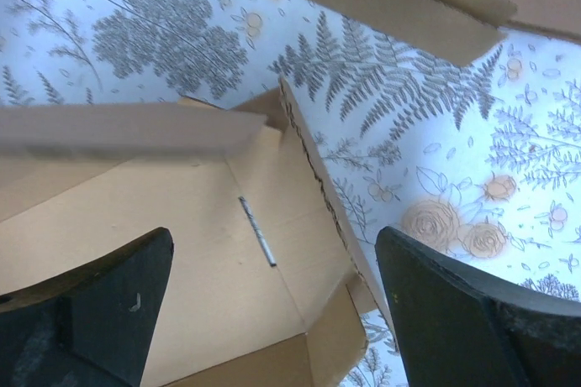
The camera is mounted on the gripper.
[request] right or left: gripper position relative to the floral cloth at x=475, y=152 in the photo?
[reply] Left.
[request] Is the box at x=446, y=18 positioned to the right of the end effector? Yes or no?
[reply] Yes.
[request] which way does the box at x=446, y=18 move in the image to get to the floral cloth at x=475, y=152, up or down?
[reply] Down.
